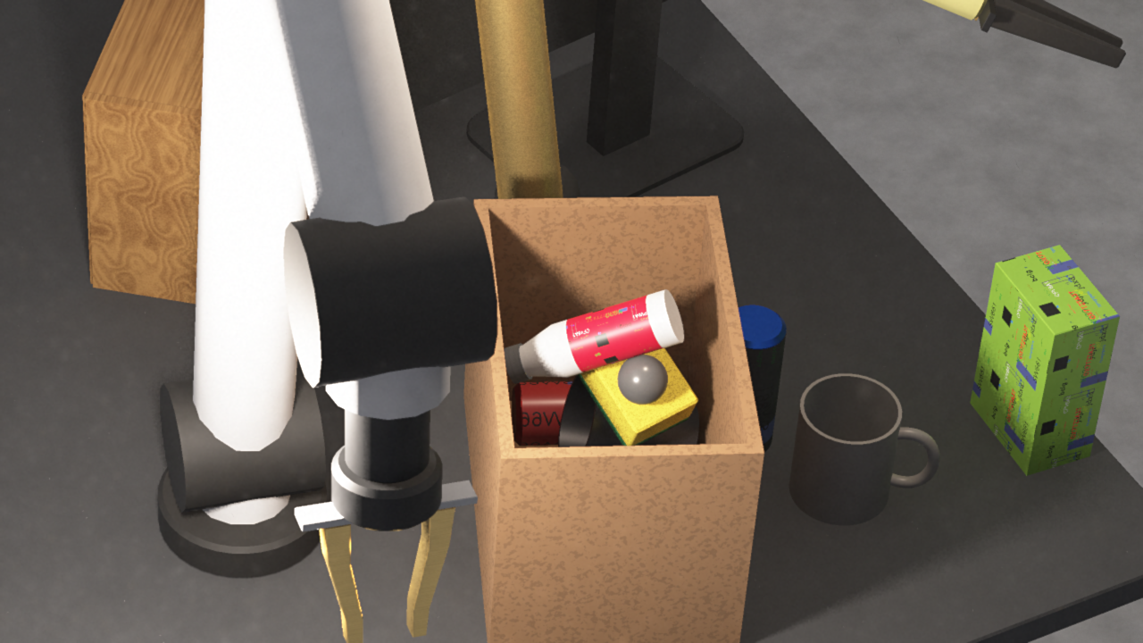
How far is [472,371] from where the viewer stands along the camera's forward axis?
3008 millimetres

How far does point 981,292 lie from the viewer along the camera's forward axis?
423.0 cm

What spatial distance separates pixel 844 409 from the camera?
3.046 metres

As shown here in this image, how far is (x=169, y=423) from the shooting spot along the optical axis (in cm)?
291.0

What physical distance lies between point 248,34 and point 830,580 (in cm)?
75.6

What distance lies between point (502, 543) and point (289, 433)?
7.99 inches

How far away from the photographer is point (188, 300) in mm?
3178

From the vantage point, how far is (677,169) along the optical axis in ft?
10.946

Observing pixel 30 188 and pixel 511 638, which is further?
pixel 30 188

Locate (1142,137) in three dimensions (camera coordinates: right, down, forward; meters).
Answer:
(0.697, -0.224, 4.458)

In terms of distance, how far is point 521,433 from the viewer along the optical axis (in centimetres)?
303.6

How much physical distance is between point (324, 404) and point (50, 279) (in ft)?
0.934

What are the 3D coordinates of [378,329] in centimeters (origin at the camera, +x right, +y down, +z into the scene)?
(-11.9, 0.5, 224.5)

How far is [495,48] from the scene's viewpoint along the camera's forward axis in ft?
9.755

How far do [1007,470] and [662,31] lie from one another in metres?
0.646

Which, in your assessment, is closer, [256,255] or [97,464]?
[256,255]

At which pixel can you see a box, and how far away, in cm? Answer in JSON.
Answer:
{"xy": [1044, 359], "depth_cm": 299.7}

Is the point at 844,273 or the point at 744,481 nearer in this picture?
the point at 744,481

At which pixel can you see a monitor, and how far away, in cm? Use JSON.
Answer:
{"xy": [598, 105], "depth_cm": 331.6}
